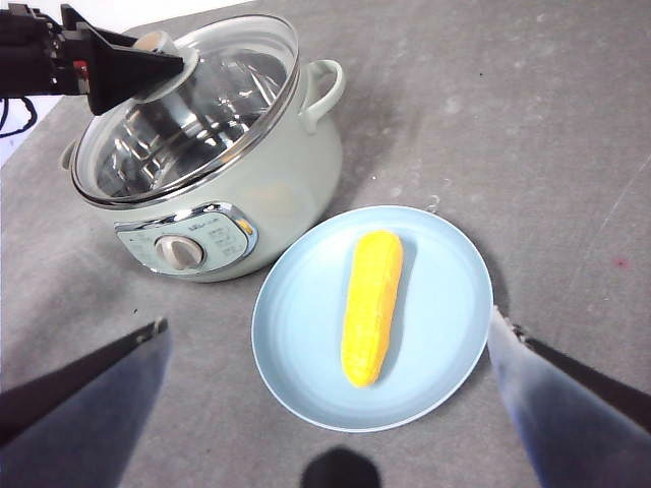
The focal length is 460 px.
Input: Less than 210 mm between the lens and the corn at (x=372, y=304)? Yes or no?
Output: no
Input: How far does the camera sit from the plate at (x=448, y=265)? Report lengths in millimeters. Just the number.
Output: 384
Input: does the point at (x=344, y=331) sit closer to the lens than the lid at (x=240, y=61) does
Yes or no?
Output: yes
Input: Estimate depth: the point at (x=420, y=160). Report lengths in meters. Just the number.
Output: 0.475
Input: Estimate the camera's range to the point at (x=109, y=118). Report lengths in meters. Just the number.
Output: 0.478
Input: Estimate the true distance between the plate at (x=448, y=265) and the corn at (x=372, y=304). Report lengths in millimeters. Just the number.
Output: 80
